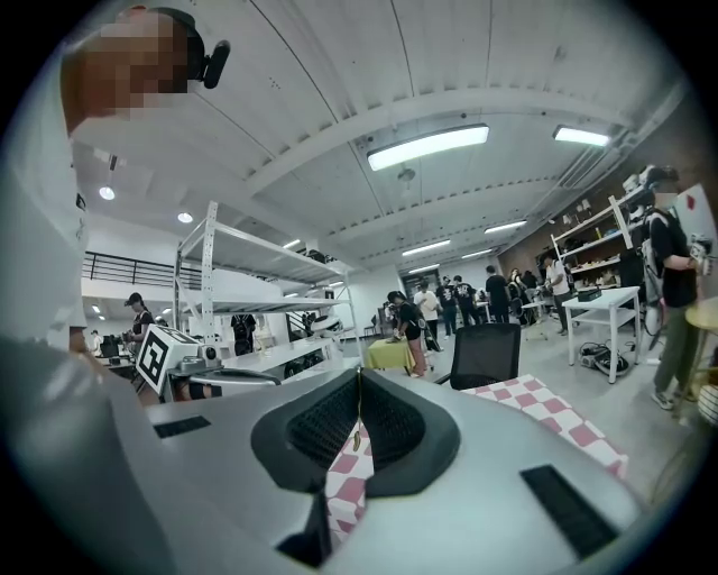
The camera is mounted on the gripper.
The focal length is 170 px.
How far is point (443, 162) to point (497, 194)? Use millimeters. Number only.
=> 1617
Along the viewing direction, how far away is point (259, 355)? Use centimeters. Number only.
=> 119.8
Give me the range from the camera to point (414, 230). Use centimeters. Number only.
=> 395.5
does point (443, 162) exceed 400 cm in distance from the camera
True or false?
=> False.
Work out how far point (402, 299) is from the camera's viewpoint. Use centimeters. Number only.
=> 272.0
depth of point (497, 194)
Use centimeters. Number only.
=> 247.7
